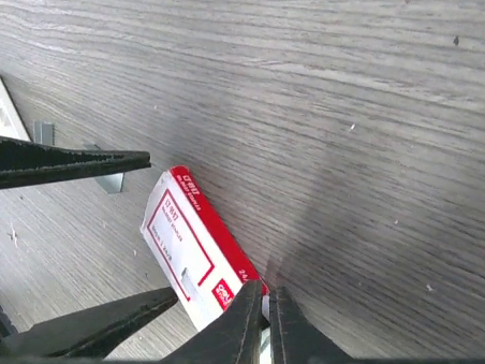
lateral correction for the small red-and-white box at [207, 267]:
Left.
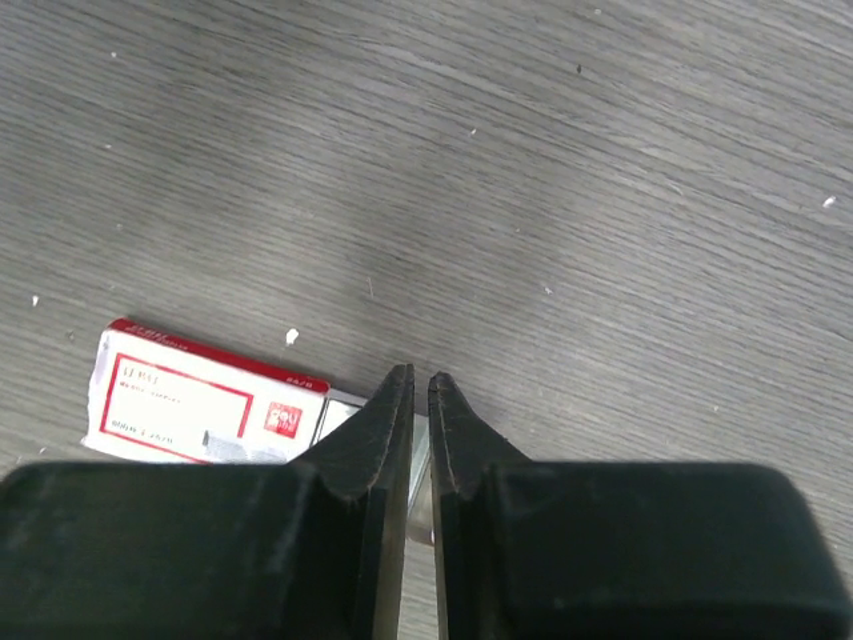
lateral correction for the red-and-white box at [173, 399]:
Left.
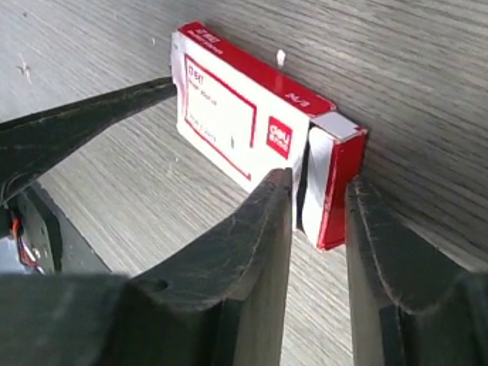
lateral correction for the red-and-white box at [254, 121]:
Left.
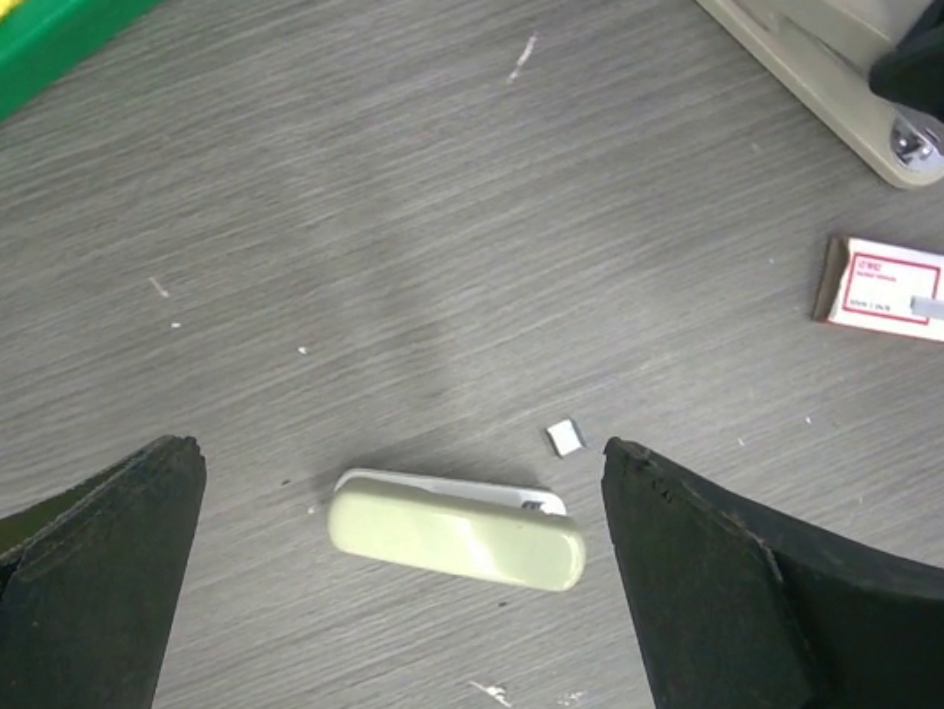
lateral correction for the stapler at [860, 45]:
Right.
